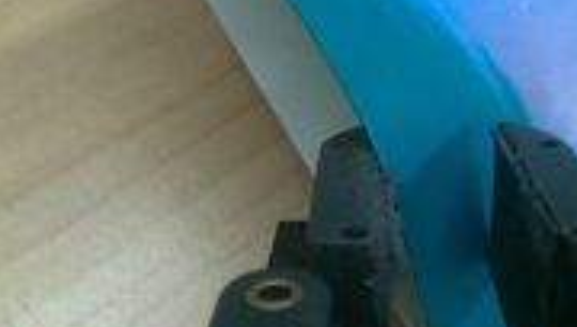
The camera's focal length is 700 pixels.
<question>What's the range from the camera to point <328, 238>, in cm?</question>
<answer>About 7.8 cm from the camera.</answer>
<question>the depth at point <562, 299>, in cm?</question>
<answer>I'd estimate 7.4 cm.</answer>
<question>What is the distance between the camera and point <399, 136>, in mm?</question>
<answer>Approximately 114 mm.</answer>
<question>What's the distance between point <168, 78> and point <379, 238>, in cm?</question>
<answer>I get 10.5 cm.</answer>
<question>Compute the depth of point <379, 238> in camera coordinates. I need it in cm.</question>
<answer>The camera is 8.0 cm from point <379, 238>.</answer>
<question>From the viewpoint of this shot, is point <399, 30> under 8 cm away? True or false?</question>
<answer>False.</answer>
